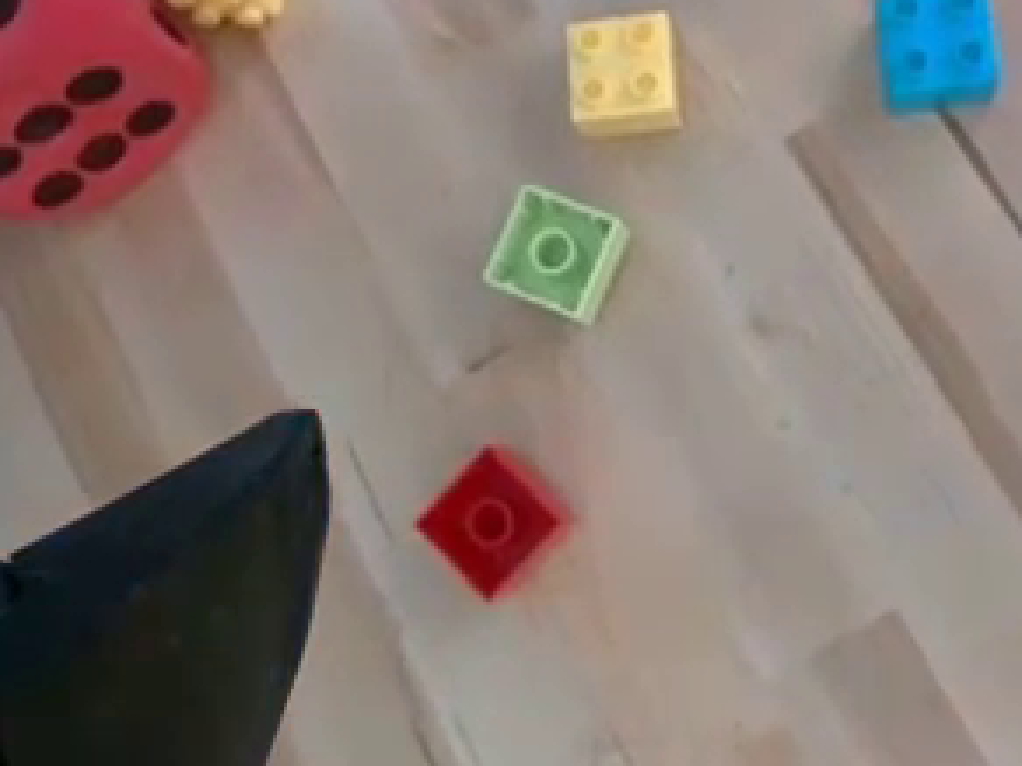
Question: Cropping slivers off the image's lower edge, which object is lost sooner, the small red square block seen at x=484, y=515 or the big red dotted die seen at x=8, y=26?
Answer: The small red square block

Question: Is it true that the big red dotted die seen at x=8, y=26 is anywhere but the left half of the image?
Answer: No

Question: Which way would a fan aimed from the big red dotted die seen at x=8, y=26 at the yellow block seen at x=628, y=71 push the air, left or right as seen by the camera?
Answer: Right

